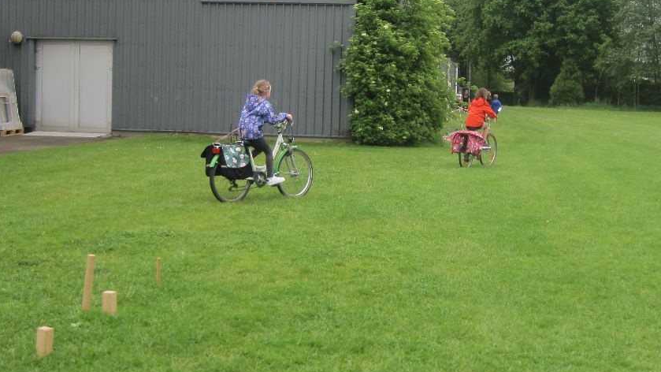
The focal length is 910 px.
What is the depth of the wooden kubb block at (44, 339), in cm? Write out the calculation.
Edge pixels: (44, 326), (44, 356)
True size ≈ 17.0 cm
Apparent size = 356 − 326 = 30 px
Distance from the camera = focal length × true size / apparent size = 910 × 17.0 / 30 = 515.7 cm
